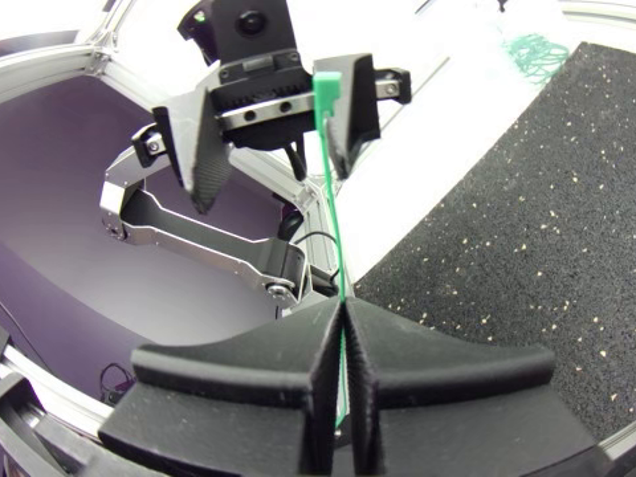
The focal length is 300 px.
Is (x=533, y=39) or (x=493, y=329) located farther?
(x=533, y=39)

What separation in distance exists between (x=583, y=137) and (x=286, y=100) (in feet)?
1.134

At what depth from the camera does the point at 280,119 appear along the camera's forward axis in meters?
0.157

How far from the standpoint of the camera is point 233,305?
1.720 metres

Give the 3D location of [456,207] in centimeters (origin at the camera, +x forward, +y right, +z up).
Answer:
(38.6, 19.2, 4.2)

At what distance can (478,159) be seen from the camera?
385 millimetres

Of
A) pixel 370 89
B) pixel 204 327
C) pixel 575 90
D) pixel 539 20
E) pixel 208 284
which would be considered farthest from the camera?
pixel 208 284

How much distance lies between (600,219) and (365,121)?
259mm

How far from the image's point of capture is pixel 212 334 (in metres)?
1.463

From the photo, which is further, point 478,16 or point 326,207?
point 326,207

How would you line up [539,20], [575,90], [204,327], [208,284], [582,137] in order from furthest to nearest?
[208,284] > [204,327] > [539,20] > [575,90] > [582,137]

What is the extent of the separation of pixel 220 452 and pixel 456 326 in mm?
325

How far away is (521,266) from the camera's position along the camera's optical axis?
26.3 centimetres

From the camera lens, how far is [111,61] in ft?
1.706

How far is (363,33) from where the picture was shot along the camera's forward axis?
59.0 centimetres

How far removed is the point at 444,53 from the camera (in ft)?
1.953

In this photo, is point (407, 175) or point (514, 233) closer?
point (514, 233)

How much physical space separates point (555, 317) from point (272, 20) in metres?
0.321

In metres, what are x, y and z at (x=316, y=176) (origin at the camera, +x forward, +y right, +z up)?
(0.784, -0.006, 0.162)

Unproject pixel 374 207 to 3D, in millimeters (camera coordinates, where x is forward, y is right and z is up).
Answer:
(594, 112, 62)

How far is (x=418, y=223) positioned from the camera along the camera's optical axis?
1.502ft

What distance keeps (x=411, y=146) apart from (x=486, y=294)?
393mm

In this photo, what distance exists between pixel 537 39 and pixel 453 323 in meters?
0.488
